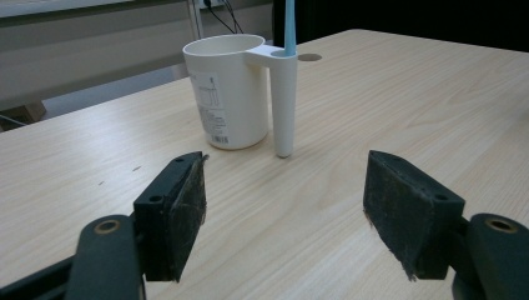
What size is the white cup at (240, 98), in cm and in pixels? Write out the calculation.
Physical span ≈ 11.4 cm
Edges: (240, 35), (240, 148)
Span in the image = 148 - 35 = 113 px
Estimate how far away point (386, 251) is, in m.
0.17
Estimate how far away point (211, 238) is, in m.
0.19
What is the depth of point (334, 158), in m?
0.25
